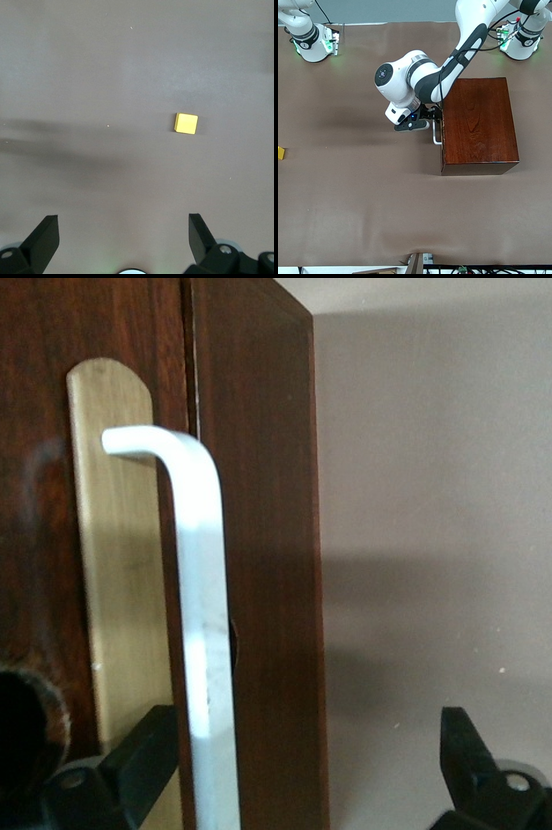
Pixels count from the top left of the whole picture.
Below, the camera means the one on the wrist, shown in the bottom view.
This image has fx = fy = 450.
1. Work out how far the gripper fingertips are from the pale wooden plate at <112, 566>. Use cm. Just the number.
8.8
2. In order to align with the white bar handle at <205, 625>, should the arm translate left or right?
left
